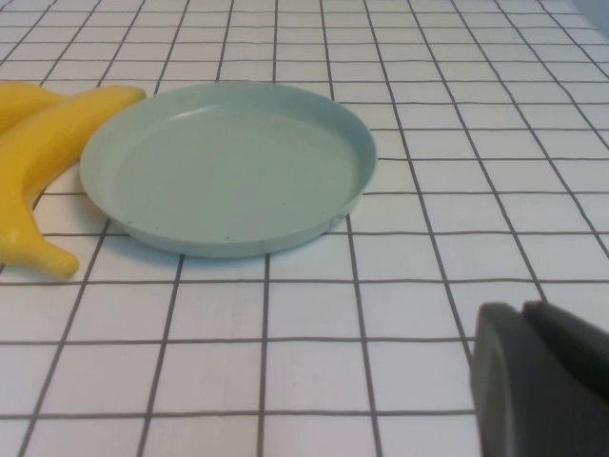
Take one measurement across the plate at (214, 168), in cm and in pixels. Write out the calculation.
Physical size ≈ 18.5 cm
Opposite edges: (80, 169), (373, 169)
Apparent size = 373 − 80 = 293 px
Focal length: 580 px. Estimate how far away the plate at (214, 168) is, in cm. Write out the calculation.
Distance = focal length × physical size ÷ apparent size = 580 × 18.5 ÷ 293 = 36.6 cm
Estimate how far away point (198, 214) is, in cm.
35.2
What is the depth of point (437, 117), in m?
0.458
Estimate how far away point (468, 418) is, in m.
0.251
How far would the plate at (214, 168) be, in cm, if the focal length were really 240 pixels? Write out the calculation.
Distance = focal length × physical size ÷ apparent size = 240 × 18.5 ÷ 293 = 15.2 cm
